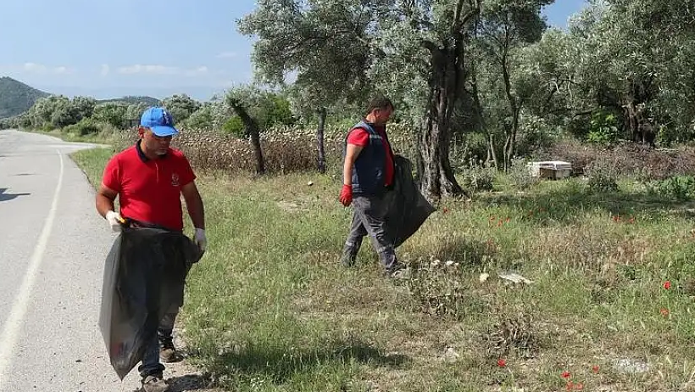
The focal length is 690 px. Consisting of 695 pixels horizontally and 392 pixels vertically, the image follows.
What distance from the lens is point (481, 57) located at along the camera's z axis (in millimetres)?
19949

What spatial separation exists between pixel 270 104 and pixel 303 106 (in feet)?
8.54

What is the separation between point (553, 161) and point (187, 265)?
647 inches

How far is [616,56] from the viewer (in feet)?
36.8

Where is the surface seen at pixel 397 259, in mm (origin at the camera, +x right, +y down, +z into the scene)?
(526, 668, 7326)

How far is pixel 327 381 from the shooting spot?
443 cm

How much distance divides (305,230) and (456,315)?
4082 millimetres

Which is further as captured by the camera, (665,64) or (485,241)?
(665,64)

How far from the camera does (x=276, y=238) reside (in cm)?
896

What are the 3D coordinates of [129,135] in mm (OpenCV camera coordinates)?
(-9502, -2644, 30736)

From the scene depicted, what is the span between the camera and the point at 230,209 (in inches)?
488

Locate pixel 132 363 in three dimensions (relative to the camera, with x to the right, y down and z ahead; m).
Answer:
(-1.39, 1.08, 4.56)

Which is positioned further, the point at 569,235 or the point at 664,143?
the point at 664,143

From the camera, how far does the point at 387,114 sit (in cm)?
704

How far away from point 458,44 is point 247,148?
9.50m

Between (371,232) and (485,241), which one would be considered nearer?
(371,232)

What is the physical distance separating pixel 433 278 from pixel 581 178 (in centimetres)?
1268

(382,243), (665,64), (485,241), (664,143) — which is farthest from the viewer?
(664,143)

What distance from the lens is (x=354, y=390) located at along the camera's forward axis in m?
4.30

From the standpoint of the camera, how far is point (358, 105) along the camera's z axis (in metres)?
15.7

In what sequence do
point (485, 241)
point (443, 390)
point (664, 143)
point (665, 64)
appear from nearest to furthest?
point (443, 390)
point (485, 241)
point (665, 64)
point (664, 143)

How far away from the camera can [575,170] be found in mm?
19716

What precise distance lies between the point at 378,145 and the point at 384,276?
133 centimetres
